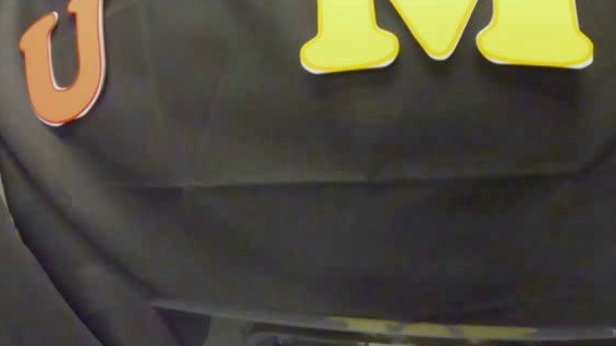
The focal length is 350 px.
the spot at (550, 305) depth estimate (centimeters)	49
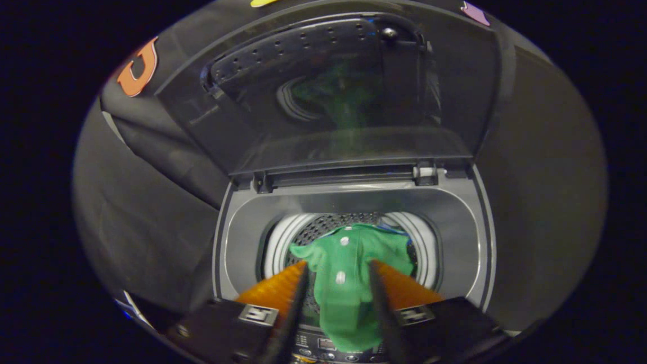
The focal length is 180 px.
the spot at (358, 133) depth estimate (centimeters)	18
